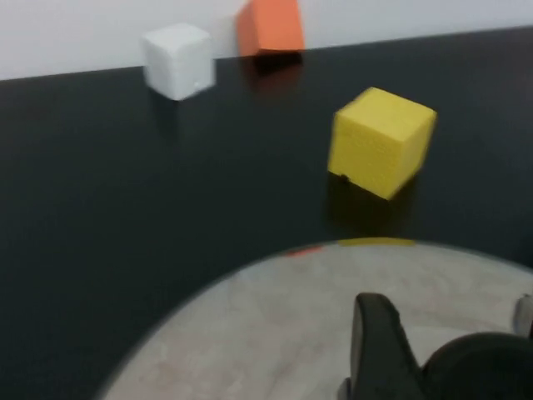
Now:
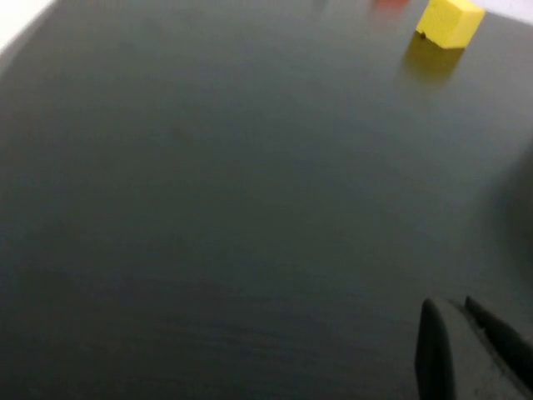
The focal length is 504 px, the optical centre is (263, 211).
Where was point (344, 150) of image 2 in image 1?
out of view
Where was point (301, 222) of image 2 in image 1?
out of view
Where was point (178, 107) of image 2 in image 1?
out of view
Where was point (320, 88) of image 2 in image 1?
out of view
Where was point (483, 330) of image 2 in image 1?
on the gripper
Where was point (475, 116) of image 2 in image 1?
out of view
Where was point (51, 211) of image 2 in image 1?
out of view
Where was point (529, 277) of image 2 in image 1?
out of view
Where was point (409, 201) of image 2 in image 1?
out of view
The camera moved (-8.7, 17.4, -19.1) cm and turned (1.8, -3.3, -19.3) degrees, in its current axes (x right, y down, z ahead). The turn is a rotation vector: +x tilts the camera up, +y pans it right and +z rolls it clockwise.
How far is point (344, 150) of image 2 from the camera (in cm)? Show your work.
Same point in image 1: out of view, so can't triangulate
Depth by eye ≈ 26.1 cm
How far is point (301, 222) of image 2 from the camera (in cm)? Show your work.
Same point in image 1: out of view, so can't triangulate
Depth by eye ≈ 20.9 cm
